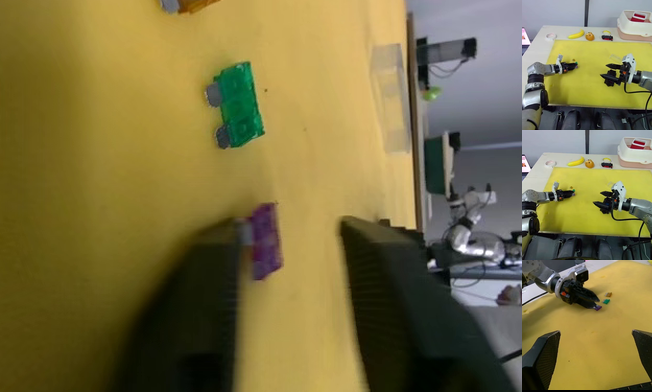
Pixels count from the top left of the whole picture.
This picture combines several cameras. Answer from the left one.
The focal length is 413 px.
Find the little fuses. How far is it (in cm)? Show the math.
Location: (238, 104)
Edges: (225, 68), (242, 145)
Size in pixels = sqrt((242 - 225)^2 + (145 - 68)^2) = 79 px
Physical size: about 1.9 cm
Depth = focal length * physical size / size in pixels = 413 * 1.9 / 79 = 9.9 cm
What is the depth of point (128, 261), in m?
0.07
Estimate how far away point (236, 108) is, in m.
0.10
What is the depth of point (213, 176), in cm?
9.4
